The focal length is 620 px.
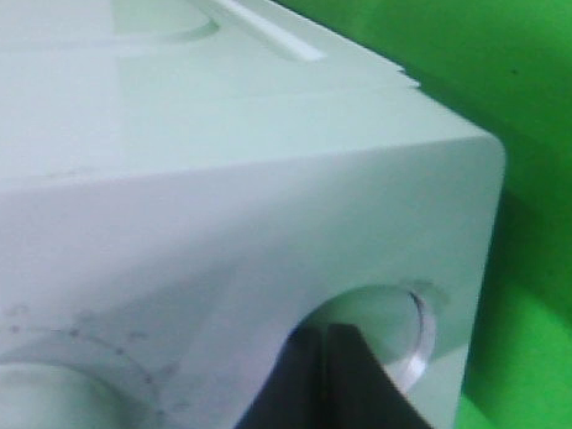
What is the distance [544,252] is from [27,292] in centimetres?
10.0

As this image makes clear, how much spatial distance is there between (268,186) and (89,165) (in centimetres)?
2.7

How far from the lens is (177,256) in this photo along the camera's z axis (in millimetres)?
98

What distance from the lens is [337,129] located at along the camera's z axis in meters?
0.11

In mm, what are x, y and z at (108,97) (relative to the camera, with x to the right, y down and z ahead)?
(-33, -22, 116)

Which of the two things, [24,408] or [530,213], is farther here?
[530,213]

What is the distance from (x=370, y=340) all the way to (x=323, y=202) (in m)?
0.04

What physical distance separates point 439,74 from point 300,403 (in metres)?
0.10

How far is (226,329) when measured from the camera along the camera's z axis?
10.7 cm

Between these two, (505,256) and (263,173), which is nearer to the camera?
(263,173)

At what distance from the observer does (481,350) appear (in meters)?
0.15

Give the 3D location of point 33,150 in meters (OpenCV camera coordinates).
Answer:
(-0.038, -0.010, 0.095)

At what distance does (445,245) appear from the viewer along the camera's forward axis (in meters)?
0.12

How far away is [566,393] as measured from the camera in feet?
0.42

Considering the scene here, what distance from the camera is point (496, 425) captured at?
0.500ft

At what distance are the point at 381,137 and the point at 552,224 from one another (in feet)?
0.15

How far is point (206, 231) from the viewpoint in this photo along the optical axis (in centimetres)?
9.8

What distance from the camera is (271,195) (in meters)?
0.10

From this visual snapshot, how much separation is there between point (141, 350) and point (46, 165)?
0.03 metres

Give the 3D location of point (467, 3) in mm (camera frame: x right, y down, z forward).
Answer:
(42, -49, 142)
